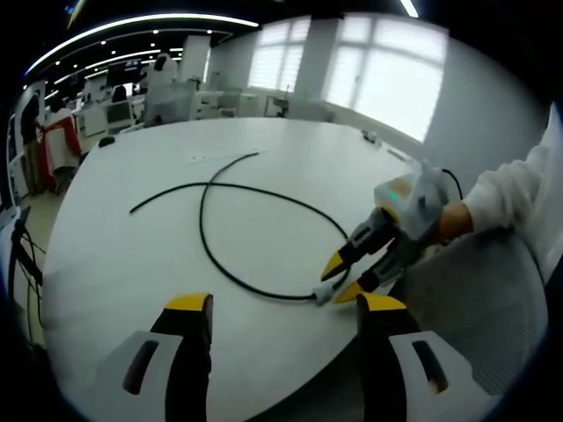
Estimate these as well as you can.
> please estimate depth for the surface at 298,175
54.9 centimeters
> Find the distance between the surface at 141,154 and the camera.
49.7 centimeters
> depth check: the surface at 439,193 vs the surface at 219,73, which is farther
The surface at 219,73
